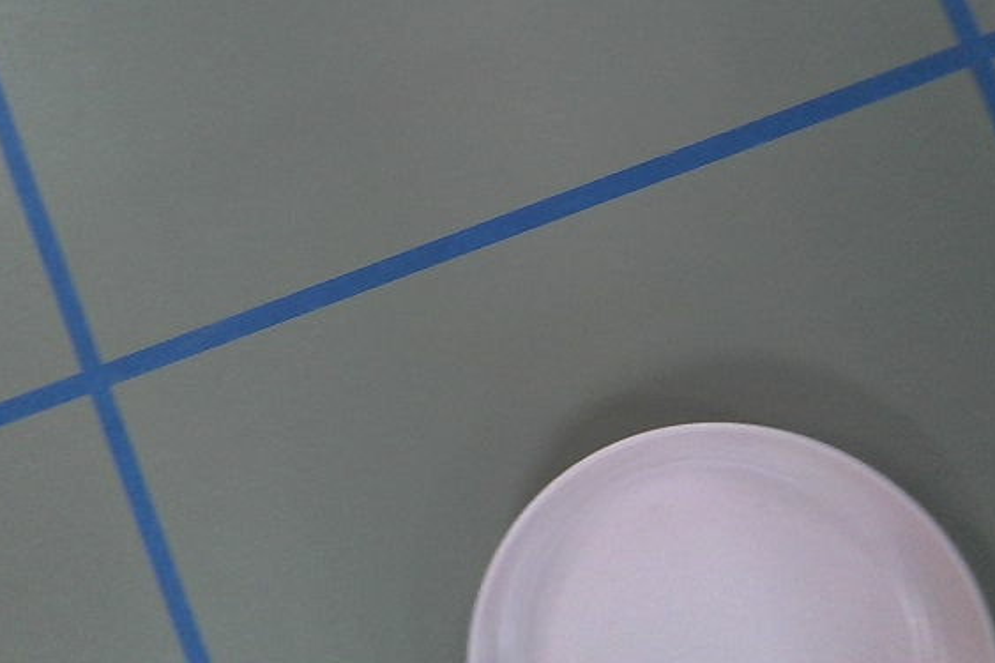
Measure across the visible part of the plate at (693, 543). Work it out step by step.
Actual size ≈ 16.8 cm
Edges: (502, 543), (951, 543)
Size in pixels = 951 - 502 = 449 px
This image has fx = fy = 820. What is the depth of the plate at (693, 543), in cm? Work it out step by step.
Distance = focal length × actual size / size in pixels = 820 × 16.8 / 449 = 30.7 cm
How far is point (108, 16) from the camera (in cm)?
36.3
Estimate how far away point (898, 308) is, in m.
0.333
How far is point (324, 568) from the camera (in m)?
0.348
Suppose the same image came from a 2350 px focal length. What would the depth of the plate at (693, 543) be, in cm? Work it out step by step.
Distance = focal length × actual size / size in pixels = 2350 × 16.8 / 449 = 87.9 cm
